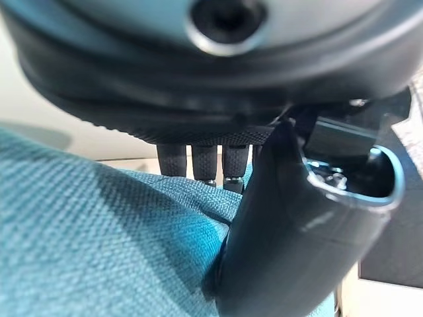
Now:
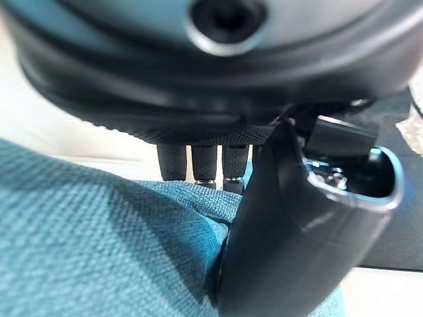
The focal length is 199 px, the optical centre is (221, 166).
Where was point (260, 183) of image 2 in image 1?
on the gripper
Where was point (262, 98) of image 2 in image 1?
on the gripper
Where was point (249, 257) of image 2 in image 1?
on the gripper
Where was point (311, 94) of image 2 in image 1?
on the gripper
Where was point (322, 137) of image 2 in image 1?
on the gripper
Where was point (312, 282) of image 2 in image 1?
on the gripper
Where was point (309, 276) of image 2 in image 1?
on the gripper
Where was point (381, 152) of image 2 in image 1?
on the gripper
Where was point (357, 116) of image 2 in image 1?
moved
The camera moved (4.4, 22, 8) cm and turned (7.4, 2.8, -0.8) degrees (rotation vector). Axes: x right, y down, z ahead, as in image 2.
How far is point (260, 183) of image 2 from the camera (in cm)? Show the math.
Same point in image 1: it moves with the camera, so can't triangulate
Depth: about 7.0 cm
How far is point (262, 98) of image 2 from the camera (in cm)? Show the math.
Same point in image 1: it moves with the camera, so can't triangulate
Depth: about 5.7 cm
